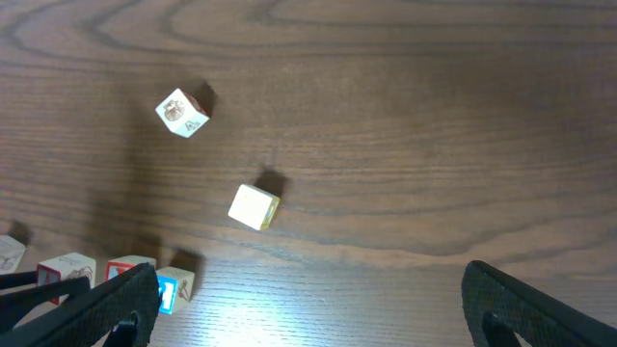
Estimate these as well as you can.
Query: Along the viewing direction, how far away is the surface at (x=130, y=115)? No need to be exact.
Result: 13 in.
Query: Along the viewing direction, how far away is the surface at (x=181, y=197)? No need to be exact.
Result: 12 in.
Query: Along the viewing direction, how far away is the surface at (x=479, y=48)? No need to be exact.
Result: 11 in.
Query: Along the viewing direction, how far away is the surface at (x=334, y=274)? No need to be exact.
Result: 11 in.
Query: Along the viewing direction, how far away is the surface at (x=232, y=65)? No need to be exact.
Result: 12 in.
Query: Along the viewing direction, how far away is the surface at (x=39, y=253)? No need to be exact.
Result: 13 in.
